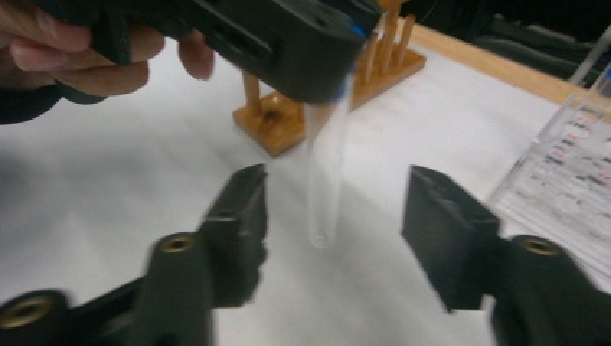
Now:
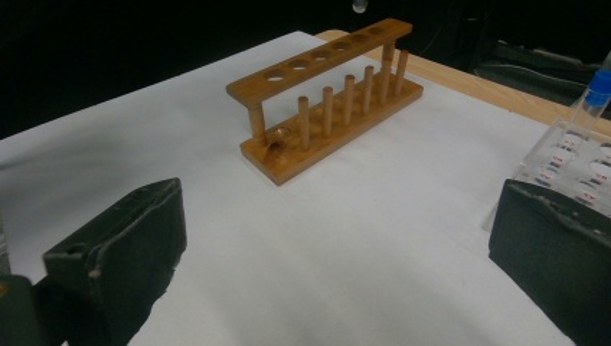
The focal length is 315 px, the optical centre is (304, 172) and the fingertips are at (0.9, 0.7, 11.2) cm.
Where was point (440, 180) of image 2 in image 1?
[442, 156]
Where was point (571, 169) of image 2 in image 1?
[585, 147]
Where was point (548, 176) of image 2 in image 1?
[561, 154]
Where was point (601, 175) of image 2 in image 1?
out of view
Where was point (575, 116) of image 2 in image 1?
[591, 93]
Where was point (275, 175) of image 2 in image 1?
[271, 146]
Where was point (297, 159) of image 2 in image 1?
[293, 130]
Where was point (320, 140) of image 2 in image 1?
[318, 110]
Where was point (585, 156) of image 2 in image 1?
[599, 134]
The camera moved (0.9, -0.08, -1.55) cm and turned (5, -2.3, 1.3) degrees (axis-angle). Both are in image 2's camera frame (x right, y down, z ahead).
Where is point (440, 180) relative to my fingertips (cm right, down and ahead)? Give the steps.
Same point in image 1: (442, 156)
Lens distortion: small
Corrected for the turn = (442, 156) rotated by (-5, 2.3, -1.3) degrees = (457, 180)
Shift in x = 457 - 440 = 17 px
Pixels from centre = 457 - 304 = 153 px
Depth = (focal length * move right - pixels from centre * move ahead) / shift = (315 * 0.9 - 153 * (-1.55)) / 17 = (283.5 - (-237.15)) / 17 = 520.65 / 17 = 30.6 cm
Right of the camera = (x - centre x) * depth / focal length = (440 - 304) * 30.6 / 315 = 13.2 cm
Down from the camera = (y - centre y) * depth / focal length = (180 - 172) * 30.6 / 315 = 0.8 cm
From the fingertips = (right, down, depth) - fingertips = (13.2, 0.8, 30.6) - (0.9, 0.7, 11.2) = (12.3, 0.1, 19.4) cm
Between the fingers? no
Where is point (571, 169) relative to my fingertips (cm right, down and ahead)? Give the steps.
Same point in image 1: (585, 147)
Lens distortion: small
Corrected for the turn = (585, 147) rotated by (-5, 2.3, -1.3) degrees = (607, 167)
Shift in x = 607 - 571 = 36 px
Pixels from centre = 607 - 304 = 303 px
Depth = (focal length * move right - pixels from centre * move ahead) / shift = (315 * 0.9 - 303 * (-1.55)) / 36 = (283.5 - (-469.65)) / 36 = 753.15 / 36 = 20.9 cm
Right of the camera ~ 17.9 cm
Down from the camera ~ -0.2 cm
From the fingertips = (right, down, depth) - fingertips = (17.9, -0.2, 20.9) - (0.9, 0.7, 11.2) = (17.0, -0.9, 9.7) cm
Between the fingers? no
